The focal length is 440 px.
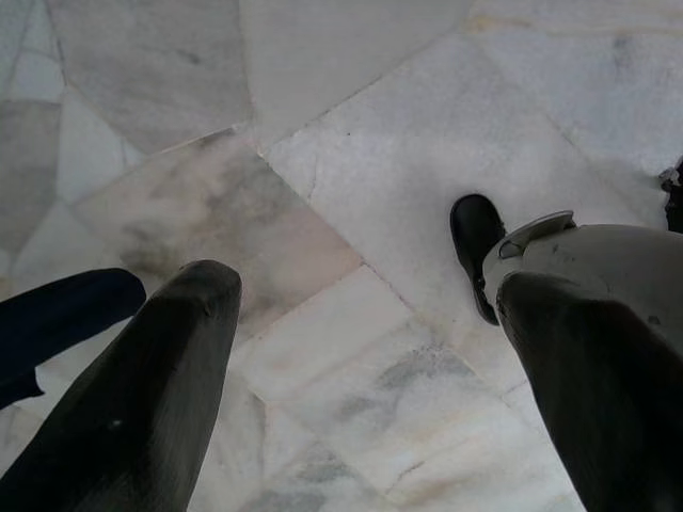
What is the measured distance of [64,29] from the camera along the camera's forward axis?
0.678m

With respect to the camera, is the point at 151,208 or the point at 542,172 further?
the point at 151,208

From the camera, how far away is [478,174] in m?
0.609

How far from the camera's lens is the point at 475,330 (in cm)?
64.9

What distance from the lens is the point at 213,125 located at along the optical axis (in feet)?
2.158

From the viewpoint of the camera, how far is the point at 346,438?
0.721m

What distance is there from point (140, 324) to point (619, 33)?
687 millimetres

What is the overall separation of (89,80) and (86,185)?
6.60 inches

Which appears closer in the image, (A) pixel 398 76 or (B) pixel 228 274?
(B) pixel 228 274

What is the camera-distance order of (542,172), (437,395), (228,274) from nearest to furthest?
(228,274) → (542,172) → (437,395)

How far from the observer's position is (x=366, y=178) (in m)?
0.633

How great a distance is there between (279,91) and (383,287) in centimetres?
33.1

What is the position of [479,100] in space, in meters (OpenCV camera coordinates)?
(0.188, -0.212, 0.591)

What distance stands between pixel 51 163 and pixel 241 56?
15.15 inches

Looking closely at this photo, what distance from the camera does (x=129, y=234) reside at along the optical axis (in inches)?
28.46

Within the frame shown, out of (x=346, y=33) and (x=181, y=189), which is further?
(x=181, y=189)

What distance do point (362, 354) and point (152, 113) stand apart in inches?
19.89

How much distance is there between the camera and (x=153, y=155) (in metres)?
0.687

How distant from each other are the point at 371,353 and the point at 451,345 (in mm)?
125

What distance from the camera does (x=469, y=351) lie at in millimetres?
656

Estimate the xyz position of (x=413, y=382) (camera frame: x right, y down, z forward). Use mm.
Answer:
(111, 203, 680)

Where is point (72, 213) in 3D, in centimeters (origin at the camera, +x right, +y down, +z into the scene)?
(-46.9, -7.0, 73.9)

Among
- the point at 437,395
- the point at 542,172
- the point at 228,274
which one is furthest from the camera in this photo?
the point at 437,395
